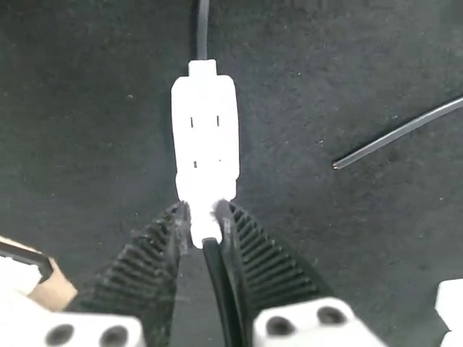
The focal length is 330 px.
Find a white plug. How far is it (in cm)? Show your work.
Position in the image: (205, 108)
Edge pixels: (201, 61), (212, 237)
Size in the image = sqrt((212 - 201)^2 + (237 - 61)^2) = 176 px
Actual size ≈ 7.4 cm
Depth = focal length * actual size / size in the image = 330 * 7.4 / 176 = 13.9 cm
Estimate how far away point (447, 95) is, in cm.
16.5
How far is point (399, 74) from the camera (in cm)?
16.0
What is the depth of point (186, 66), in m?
0.16
